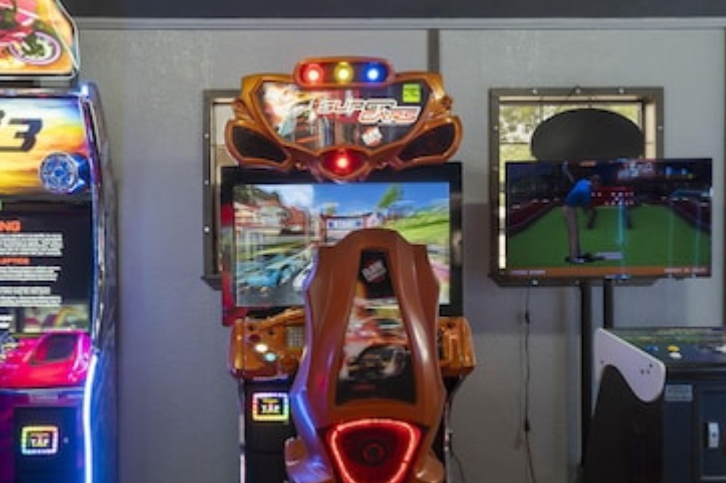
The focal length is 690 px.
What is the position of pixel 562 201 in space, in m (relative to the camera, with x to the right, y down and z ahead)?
(0.92, -0.18, 3.42)

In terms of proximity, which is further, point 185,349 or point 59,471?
point 185,349

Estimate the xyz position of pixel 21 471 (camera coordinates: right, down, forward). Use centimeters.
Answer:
(-144, 97, 272)

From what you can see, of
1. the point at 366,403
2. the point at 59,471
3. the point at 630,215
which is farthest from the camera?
the point at 630,215

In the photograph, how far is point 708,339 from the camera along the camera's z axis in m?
3.11

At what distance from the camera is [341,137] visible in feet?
9.64

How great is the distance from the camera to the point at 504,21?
13.1 ft

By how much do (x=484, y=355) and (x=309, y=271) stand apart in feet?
6.09

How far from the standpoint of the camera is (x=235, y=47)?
376 cm

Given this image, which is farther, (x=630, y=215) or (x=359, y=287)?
(x=630, y=215)

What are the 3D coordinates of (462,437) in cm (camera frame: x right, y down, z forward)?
(54, 109, 383)

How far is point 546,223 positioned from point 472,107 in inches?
34.9

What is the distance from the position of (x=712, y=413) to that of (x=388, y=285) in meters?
1.51

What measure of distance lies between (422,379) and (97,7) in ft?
8.70

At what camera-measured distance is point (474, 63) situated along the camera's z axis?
3.96 meters

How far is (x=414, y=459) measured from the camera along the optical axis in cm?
214

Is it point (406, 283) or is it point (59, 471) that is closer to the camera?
point (406, 283)

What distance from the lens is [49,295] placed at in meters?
2.98

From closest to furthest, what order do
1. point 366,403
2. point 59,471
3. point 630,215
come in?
point 366,403
point 59,471
point 630,215

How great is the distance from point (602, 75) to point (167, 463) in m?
3.20

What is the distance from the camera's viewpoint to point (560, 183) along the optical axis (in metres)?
3.41

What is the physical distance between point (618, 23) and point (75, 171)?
2995 millimetres

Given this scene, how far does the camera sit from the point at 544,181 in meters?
3.41
